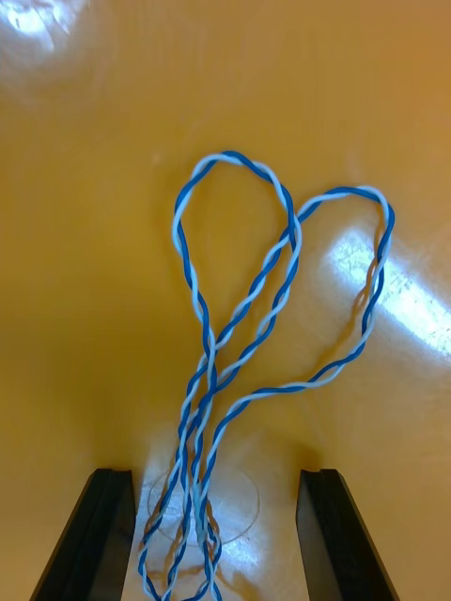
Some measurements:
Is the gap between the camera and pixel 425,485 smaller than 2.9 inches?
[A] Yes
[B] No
B

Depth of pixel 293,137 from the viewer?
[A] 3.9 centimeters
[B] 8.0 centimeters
B

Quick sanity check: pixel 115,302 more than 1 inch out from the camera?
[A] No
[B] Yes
B

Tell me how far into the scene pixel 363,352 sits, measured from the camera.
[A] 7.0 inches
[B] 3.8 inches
B

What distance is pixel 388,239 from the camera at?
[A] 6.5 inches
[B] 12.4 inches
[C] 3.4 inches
C

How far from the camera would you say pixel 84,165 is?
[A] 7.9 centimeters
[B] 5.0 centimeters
A

